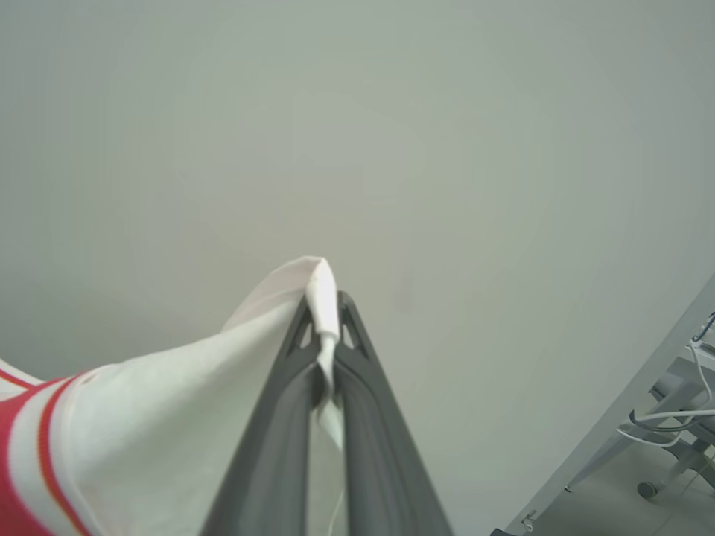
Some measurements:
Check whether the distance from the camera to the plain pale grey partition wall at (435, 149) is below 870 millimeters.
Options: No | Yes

Yes

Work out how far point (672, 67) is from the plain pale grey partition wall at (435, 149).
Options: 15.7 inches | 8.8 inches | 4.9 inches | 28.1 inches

8.8 inches

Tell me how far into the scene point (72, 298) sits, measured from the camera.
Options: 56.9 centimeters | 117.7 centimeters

56.9 centimeters

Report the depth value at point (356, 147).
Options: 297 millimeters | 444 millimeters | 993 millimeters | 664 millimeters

444 millimeters

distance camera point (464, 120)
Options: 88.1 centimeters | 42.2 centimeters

42.2 centimeters

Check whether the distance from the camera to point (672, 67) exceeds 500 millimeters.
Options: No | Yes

No

